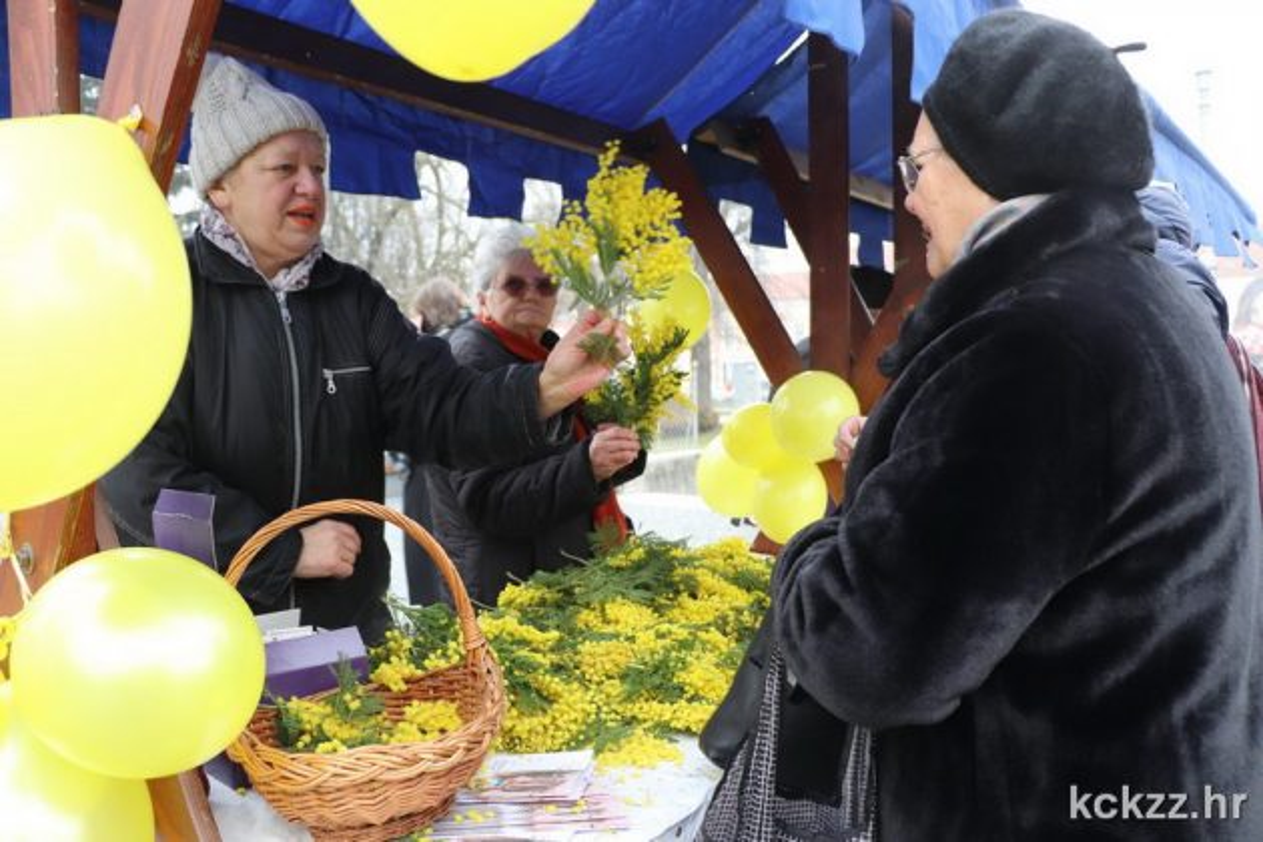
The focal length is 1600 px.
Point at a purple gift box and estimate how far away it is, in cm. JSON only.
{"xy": [313, 662], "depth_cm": 186.0}
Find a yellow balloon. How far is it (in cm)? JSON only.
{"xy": [137, 662], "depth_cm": 149.8}
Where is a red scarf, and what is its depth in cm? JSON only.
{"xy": [582, 430], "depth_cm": 298.2}
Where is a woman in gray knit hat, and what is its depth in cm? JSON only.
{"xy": [311, 369], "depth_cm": 236.7}
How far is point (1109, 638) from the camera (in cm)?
155.3
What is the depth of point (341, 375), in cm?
240.3
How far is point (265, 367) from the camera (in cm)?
232.4
